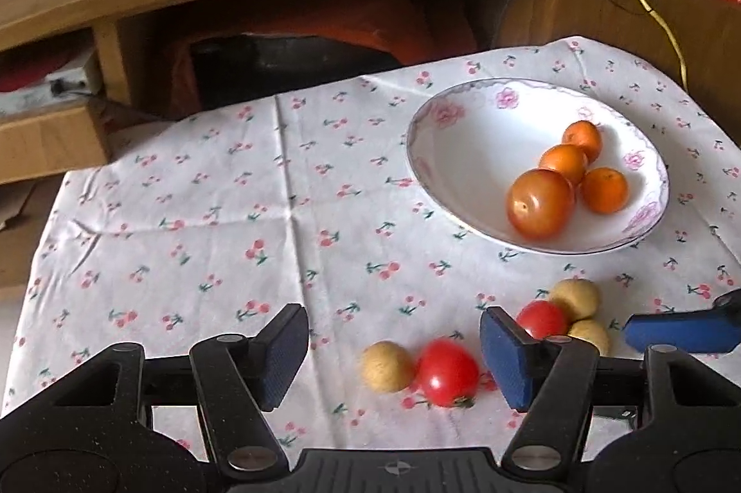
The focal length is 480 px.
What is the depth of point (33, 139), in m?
0.304
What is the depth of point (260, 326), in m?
0.246
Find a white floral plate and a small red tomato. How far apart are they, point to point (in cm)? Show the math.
White floral plate: at (482, 132), depth ≈ 35.8 cm
Small red tomato: at (446, 370), depth ≈ 20.6 cm
Offset in the image plane ≈ 13.6 cm
Depth offset = 35.8 - 20.6 = 15.2 cm
Total distance = sqrt(offset in the image plane^2 + depth offset^2) = sqrt(13.6^2 + 15.2^2) = 20.4 cm
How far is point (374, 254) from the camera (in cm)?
28.7
